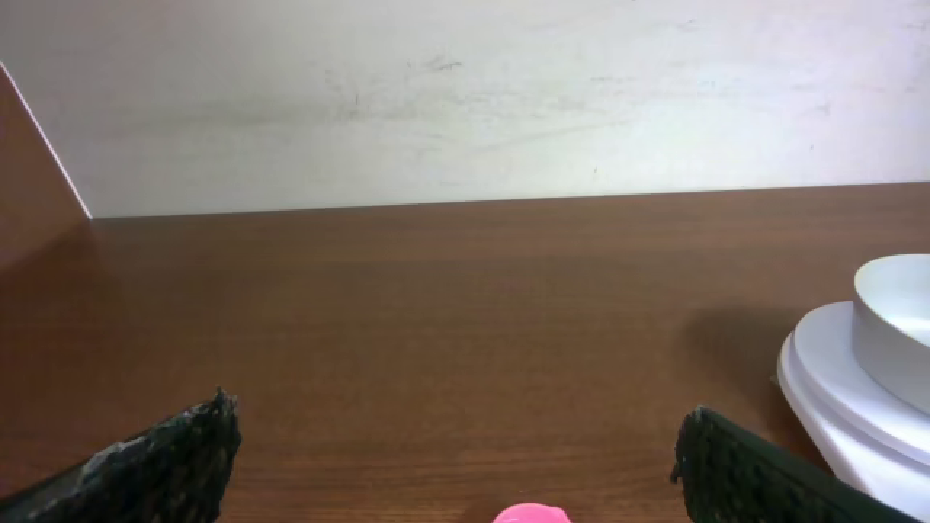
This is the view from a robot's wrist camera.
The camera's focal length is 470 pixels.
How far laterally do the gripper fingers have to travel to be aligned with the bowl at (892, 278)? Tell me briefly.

10.6in right, roughly.

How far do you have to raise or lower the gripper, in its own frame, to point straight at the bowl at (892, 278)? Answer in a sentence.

Go 2.6in down.

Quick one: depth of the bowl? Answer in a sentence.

The bowl sits about 11.6in away.

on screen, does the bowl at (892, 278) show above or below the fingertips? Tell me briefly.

In the photo, the bowl at (892, 278) is above the fingertips.

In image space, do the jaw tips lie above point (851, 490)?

Yes.

